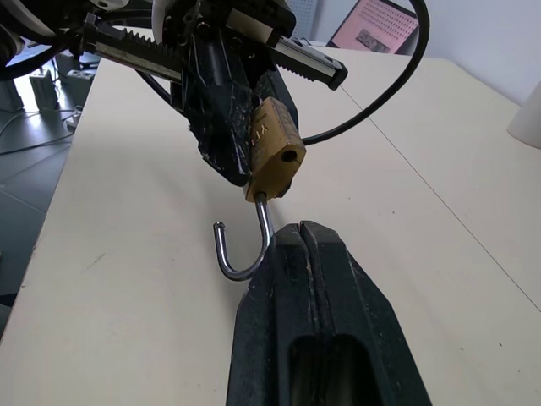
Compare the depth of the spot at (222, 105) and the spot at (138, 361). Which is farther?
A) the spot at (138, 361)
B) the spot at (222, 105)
A)
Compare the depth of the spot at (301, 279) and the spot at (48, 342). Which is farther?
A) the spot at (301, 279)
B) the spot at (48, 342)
B)
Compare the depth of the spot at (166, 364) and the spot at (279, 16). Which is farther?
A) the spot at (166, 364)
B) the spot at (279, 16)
A)
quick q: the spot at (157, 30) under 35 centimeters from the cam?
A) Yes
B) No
A)
